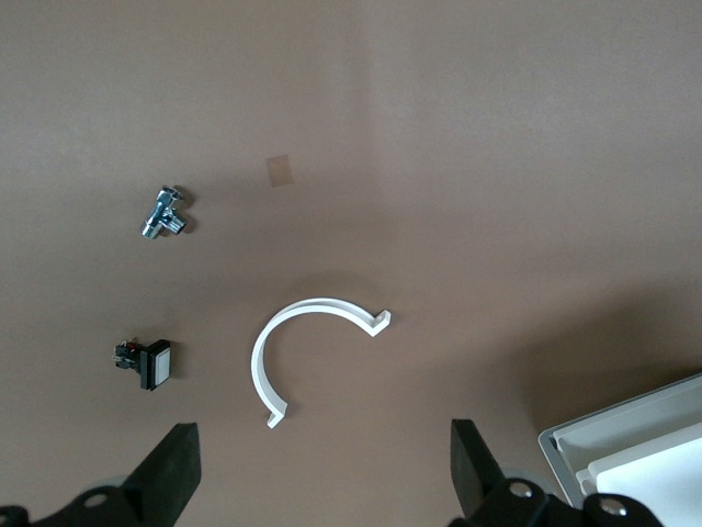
Give me the depth of the white C-shaped clip. Answer in meters. Number only. Write "not visible" for anything that's not in the picture.
Answer:
0.47
dist the point at (24, 311) to the point at (418, 345), in meters? Number only.
Answer:
0.47
From where this photo was taken, how far away is the point at (229, 419), in meters? Number only.
Answer:
0.53
